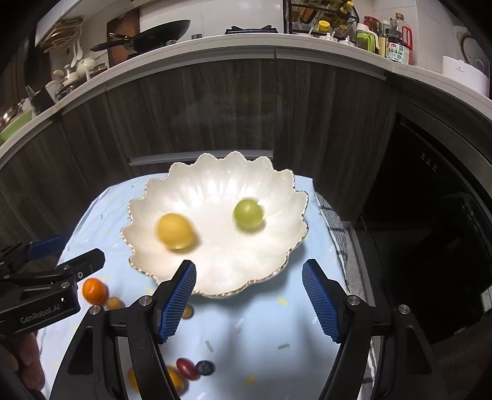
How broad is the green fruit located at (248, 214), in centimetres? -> 4.5 centimeters
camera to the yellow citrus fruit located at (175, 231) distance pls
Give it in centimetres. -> 24.9 centimeters
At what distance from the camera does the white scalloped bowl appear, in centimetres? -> 27.0 centimeters
